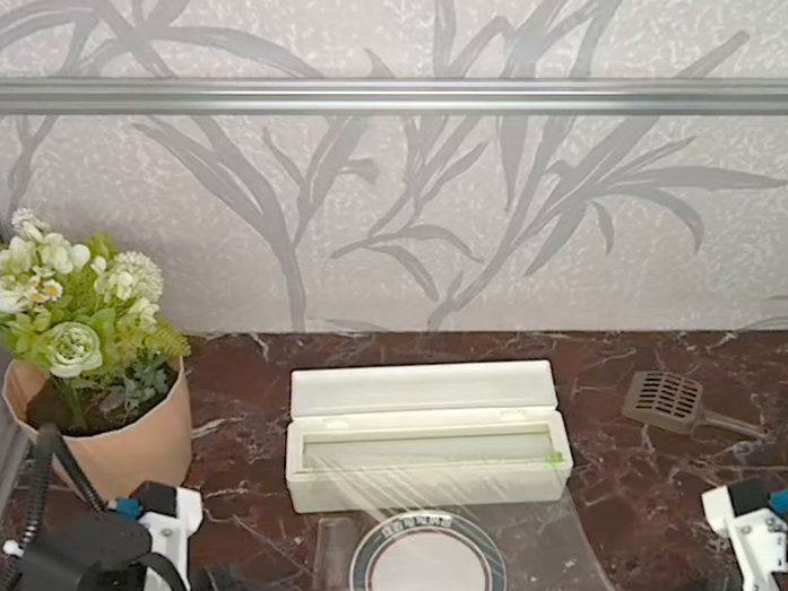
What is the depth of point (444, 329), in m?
1.254
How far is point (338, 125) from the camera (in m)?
1.017
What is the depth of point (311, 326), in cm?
126.9
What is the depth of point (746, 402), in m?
1.160
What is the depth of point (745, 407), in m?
1.159
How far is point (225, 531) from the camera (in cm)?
102.9
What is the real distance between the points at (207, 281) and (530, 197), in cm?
47.2
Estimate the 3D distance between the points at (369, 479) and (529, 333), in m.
0.431
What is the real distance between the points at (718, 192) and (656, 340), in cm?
23.4
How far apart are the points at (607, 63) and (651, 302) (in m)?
0.390
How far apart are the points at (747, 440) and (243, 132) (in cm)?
76.8
